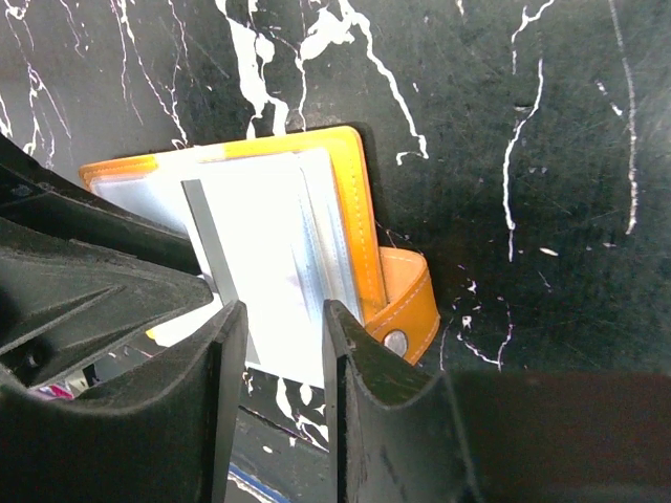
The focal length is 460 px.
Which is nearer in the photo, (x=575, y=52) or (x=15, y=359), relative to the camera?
(x=575, y=52)

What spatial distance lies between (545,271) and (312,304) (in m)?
0.078

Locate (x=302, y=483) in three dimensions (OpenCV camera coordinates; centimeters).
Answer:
(-1.9, 13.4, 26.0)

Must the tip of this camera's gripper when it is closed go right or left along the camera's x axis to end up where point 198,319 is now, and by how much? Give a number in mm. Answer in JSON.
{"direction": "left", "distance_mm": 46}

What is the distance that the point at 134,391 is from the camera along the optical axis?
0.072m

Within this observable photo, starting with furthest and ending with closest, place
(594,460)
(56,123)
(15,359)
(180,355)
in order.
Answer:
(56,123) > (15,359) > (180,355) > (594,460)

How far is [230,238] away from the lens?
173mm

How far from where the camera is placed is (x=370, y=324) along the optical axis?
13.0cm

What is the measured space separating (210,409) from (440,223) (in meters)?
0.088

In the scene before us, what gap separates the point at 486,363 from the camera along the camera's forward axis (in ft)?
0.511

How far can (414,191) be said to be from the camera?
14.2 centimetres

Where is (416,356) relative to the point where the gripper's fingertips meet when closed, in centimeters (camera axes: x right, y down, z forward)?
(4.3, 1.4, -0.5)

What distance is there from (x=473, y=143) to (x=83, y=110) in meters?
0.187

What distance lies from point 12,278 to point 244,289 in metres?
0.083

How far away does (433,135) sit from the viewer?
0.132 metres

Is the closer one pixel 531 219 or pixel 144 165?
pixel 531 219

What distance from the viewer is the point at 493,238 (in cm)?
13.6

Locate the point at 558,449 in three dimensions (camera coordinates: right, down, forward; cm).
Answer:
(1.5, 1.3, 3.2)

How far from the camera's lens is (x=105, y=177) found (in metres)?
0.203

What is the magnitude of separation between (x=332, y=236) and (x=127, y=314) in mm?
89

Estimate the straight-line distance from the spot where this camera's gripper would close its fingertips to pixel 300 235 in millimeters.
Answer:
27

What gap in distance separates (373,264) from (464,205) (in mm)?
36

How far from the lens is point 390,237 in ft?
0.505

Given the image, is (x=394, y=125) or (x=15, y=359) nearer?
(x=394, y=125)

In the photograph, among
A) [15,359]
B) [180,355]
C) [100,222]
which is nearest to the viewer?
[180,355]

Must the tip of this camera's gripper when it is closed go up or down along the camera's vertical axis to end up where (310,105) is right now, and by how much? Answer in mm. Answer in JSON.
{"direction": "up", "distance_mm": 67}

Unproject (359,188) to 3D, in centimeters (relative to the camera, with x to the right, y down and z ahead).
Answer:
(0.7, -2.0, 14.7)
